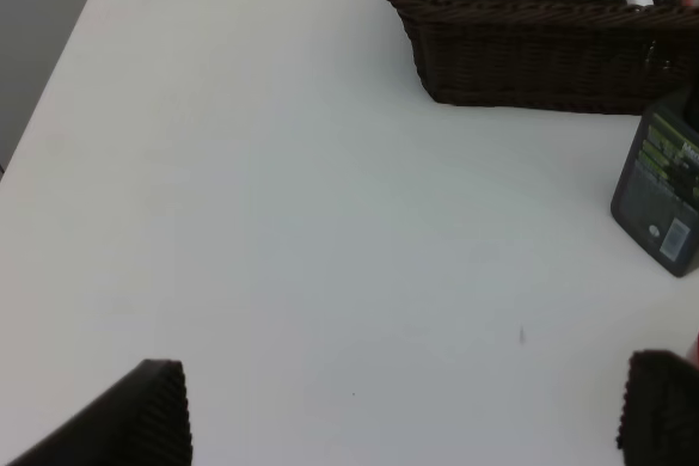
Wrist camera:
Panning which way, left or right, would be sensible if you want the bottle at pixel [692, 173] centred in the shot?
right
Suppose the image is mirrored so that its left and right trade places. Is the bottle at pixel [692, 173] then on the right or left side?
left
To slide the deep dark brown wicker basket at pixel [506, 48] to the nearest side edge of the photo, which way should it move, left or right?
right
